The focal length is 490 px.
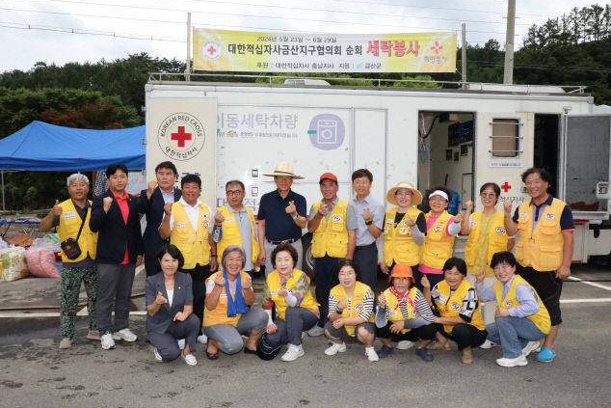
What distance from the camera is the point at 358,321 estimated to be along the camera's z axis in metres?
4.15

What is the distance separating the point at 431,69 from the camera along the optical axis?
925cm

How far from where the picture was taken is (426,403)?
3.37 m

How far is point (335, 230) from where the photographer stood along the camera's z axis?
4701mm

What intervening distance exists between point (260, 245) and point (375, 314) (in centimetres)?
131

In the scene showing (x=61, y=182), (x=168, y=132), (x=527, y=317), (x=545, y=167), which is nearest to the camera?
(x=527, y=317)

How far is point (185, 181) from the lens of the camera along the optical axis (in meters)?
4.36

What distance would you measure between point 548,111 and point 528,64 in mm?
37743

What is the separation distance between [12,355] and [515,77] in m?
44.8

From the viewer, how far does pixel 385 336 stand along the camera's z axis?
4.24m

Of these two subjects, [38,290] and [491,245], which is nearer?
[491,245]

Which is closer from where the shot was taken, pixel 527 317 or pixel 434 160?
pixel 527 317

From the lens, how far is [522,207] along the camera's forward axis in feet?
14.7

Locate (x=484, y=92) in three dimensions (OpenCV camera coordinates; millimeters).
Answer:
(2649, -1659, 7378)

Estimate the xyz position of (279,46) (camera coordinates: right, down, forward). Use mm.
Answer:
(-468, -2858, 8934)

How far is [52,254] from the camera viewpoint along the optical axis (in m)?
7.64

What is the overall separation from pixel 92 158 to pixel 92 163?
4.4 inches

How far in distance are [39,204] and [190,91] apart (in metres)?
27.8

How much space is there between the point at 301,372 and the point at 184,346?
1.08 meters

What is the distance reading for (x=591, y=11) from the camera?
63.1 m

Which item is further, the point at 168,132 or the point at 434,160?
the point at 434,160

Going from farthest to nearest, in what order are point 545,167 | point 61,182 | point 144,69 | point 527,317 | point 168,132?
point 144,69 > point 61,182 > point 545,167 > point 168,132 > point 527,317

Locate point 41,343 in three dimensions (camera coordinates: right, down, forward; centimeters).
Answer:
(-250, 133, 456)
